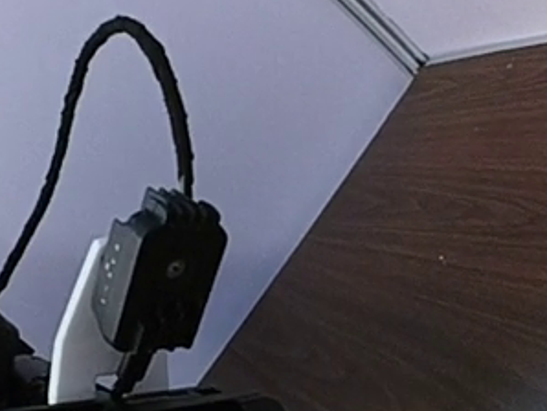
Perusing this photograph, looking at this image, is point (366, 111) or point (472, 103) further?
point (366, 111)

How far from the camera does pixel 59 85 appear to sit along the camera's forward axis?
0.736 m

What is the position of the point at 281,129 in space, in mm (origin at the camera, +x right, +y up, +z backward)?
(12, 104, -850)

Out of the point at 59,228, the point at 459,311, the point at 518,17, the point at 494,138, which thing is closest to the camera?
the point at 459,311

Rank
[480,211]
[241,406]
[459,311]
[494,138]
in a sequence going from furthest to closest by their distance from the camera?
[494,138] → [480,211] → [459,311] → [241,406]

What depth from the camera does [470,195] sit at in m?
0.580

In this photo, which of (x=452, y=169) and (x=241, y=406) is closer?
(x=241, y=406)

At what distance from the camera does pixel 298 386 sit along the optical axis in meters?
0.593

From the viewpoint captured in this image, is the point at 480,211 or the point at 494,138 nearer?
the point at 480,211

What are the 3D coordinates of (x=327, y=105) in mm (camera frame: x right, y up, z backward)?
(77, 142, -875)

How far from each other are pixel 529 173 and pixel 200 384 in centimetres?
46.6

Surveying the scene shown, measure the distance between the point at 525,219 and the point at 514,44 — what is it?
298 millimetres

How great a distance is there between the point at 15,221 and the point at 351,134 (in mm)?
472

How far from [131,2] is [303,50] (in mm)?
248

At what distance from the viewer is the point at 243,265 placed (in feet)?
2.709

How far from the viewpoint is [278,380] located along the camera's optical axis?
24.68 inches

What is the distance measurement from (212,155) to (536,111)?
1.363ft

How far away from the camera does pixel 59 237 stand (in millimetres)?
741

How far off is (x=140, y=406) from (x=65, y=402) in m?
0.027

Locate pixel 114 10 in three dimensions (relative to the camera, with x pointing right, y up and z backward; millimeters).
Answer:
(-201, 254, -759)

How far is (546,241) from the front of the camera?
45.9cm

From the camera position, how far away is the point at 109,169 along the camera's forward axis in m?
0.763

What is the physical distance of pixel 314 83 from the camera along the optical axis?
2.847ft
